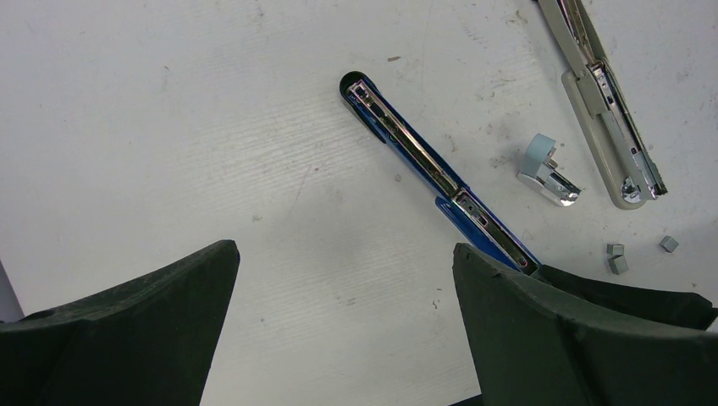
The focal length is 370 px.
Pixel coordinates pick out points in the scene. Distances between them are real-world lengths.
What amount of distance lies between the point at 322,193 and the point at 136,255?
0.18 metres

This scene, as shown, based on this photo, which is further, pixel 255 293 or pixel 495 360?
pixel 255 293

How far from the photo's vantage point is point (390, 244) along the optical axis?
35.4 centimetres

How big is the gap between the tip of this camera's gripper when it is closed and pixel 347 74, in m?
0.21

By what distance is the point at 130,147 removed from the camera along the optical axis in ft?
1.07

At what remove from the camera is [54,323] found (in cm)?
6.4

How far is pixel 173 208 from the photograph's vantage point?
33.4cm

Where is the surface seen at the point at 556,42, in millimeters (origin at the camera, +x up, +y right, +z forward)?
(158, 192, 348)

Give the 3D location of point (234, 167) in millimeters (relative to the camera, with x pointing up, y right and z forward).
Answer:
(37, -112, 335)

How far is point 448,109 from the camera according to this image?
1.134 ft

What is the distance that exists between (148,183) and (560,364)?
1.150 feet

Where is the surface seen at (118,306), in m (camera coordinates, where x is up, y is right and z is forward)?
(-0.022, -0.053, 0.080)

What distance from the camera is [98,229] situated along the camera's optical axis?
0.33 meters

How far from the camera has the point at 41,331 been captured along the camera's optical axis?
0.190ft

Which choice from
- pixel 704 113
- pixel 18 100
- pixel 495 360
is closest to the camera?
pixel 495 360

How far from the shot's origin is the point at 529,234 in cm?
36.4

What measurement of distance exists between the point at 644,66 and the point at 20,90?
57.9 centimetres

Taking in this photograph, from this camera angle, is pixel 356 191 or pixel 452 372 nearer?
pixel 356 191

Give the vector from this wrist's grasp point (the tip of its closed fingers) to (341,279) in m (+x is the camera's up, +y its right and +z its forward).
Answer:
(-0.053, -0.010, 0.204)

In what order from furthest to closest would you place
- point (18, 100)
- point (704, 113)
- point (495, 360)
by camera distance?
point (704, 113) → point (18, 100) → point (495, 360)

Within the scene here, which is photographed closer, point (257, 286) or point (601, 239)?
point (257, 286)

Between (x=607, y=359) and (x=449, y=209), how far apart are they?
0.923 feet

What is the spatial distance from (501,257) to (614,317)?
0.27m

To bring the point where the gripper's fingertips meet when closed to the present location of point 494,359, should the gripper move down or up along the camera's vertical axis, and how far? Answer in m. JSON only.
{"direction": "down", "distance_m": 0.027}

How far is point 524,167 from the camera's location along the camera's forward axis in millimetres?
319

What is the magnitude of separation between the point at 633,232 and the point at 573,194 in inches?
3.64

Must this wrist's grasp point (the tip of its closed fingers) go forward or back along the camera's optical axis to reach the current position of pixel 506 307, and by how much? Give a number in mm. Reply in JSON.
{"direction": "back", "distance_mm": 53}
